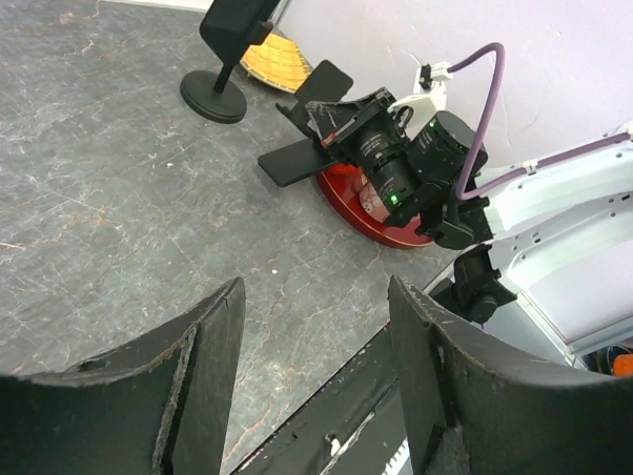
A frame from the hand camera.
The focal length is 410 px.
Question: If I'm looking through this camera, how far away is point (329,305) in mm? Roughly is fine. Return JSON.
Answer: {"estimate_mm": 566}

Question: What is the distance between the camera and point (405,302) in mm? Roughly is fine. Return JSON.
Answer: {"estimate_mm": 120}

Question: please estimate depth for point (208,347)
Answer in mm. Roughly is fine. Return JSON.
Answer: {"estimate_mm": 102}

